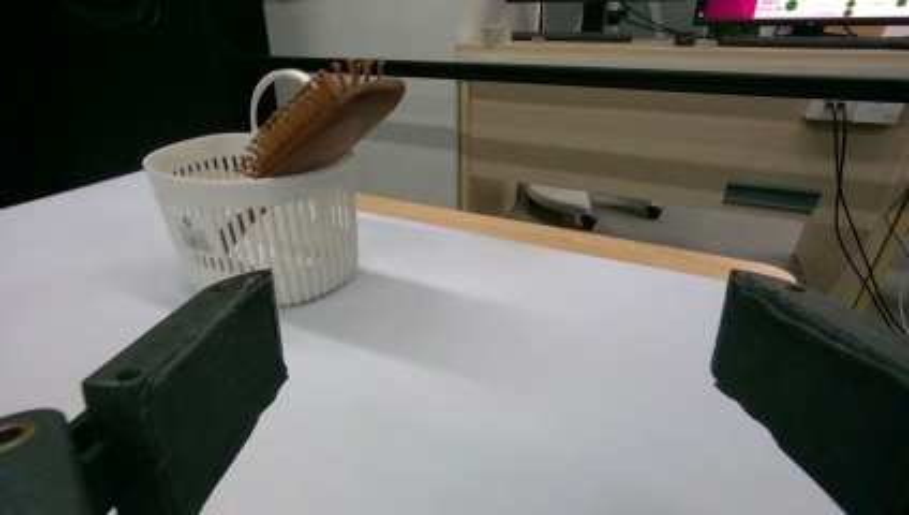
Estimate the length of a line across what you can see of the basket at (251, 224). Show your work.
Actual size ≈ 13.0 cm
Opposite edges: (166, 219), (354, 219)
Size in the image = 354 - 166 = 188 px
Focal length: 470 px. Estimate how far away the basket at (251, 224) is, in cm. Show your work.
Distance from the camera = focal length · actual size / size in the image = 470 · 13.0 / 188 = 32.5 cm
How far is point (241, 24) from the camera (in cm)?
141.0
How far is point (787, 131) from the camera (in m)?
1.159
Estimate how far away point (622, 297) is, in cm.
35.4
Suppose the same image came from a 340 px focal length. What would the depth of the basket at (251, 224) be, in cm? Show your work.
Distance from the camera = focal length · actual size / size in the image = 340 · 13.0 / 188 = 23.5 cm
